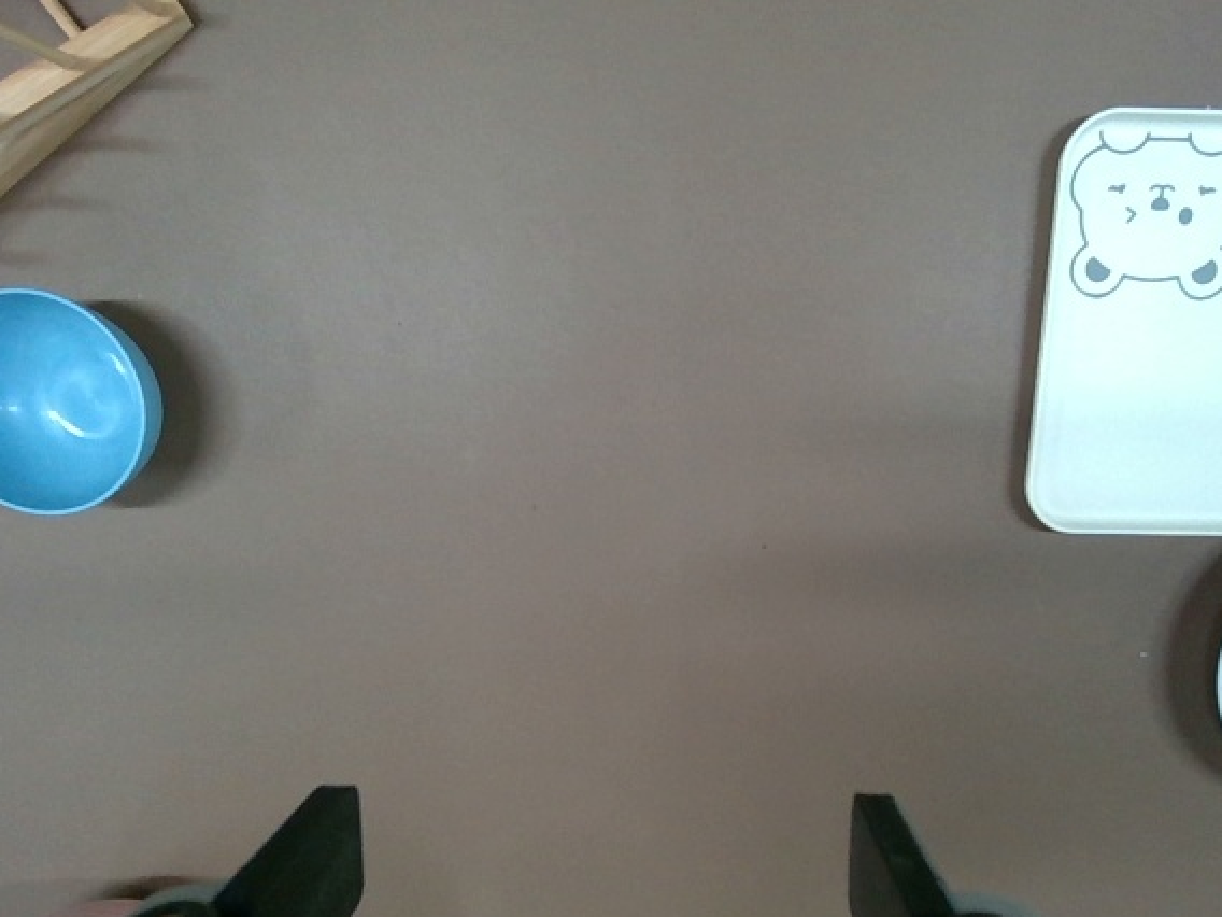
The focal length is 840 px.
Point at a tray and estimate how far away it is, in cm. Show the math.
Location: (1186, 412)
Edges: (1183, 532), (1192, 110)
Span in the image = √((1192 - 1183)² + (532 - 110)²) = 422 px
Actual span ≈ 26.7 cm
Distance from the camera = focal length × actual span / span in the image = 840 × 26.7 / 422 = 53.1 cm
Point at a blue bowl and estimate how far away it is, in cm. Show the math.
Location: (63, 401)
Edges: (63, 298), (63, 513)
Span in the image = 513 - 298 = 215 px
Actual span ≈ 13.0 cm
Distance from the camera = focal length × actual span / span in the image = 840 × 13.0 / 215 = 50.8 cm
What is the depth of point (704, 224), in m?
0.52
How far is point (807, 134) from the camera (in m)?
0.51
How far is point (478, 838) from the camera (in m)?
0.60
